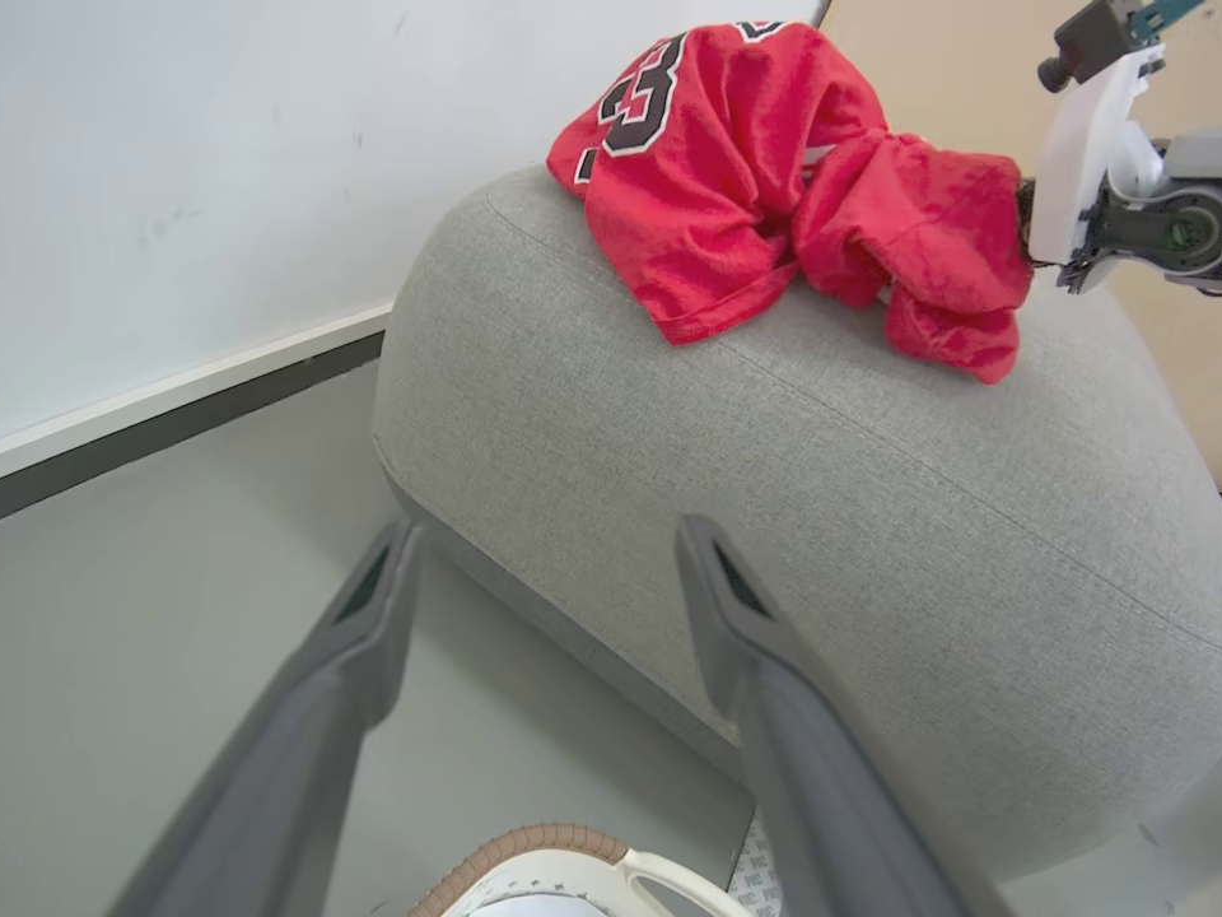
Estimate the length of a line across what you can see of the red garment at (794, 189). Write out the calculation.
Actual size ≈ 25.3 cm
Endpoints: (548, 159), (1017, 218)
Size in pixels = sqrt((1017 - 548)^2 + (218 - 159)^2) = 473 px
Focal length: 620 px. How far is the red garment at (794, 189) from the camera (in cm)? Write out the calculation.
Depth = focal length * actual size / size in pixels = 620 * 25.3 / 473 = 33.2 cm
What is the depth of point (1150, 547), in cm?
29.4
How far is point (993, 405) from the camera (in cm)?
32.5
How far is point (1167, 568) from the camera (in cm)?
29.1
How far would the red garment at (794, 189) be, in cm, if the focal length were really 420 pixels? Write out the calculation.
Depth = focal length * actual size / size in pixels = 420 * 25.3 / 473 = 22.5 cm
